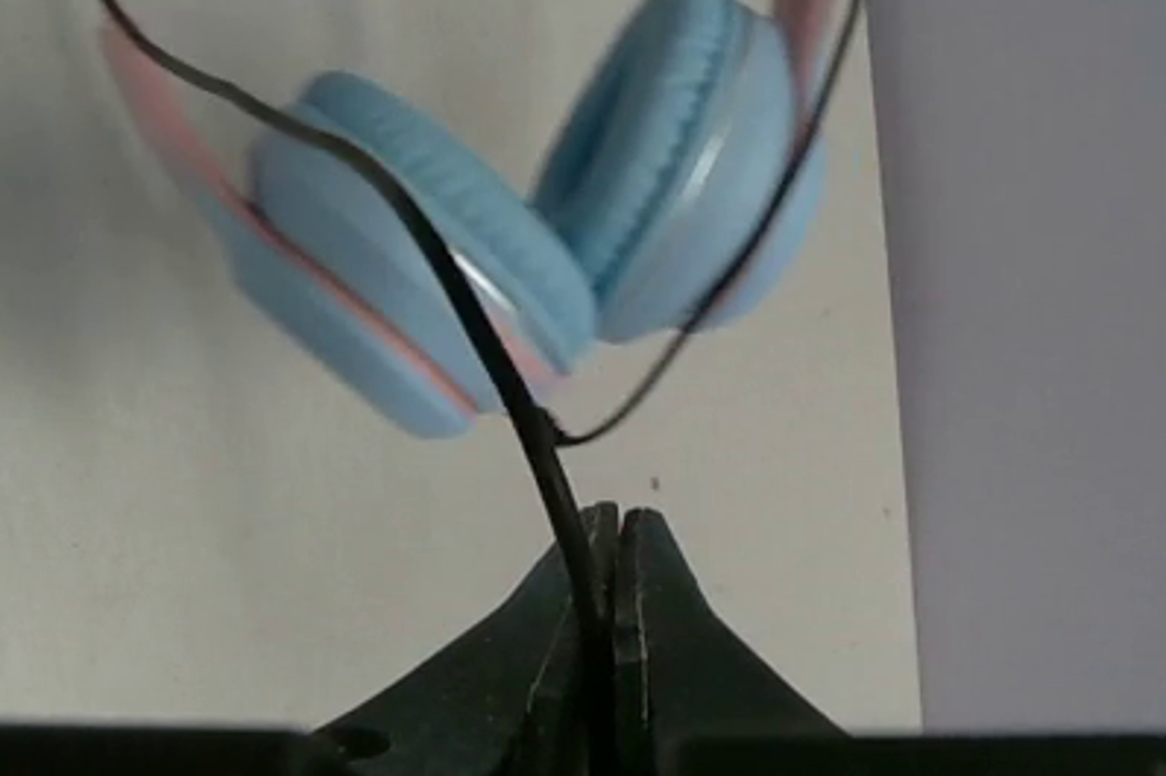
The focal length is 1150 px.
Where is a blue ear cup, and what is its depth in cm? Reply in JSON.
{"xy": [654, 191], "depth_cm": 26.1}
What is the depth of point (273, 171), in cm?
23.5
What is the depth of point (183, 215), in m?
0.369
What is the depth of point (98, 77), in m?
0.349
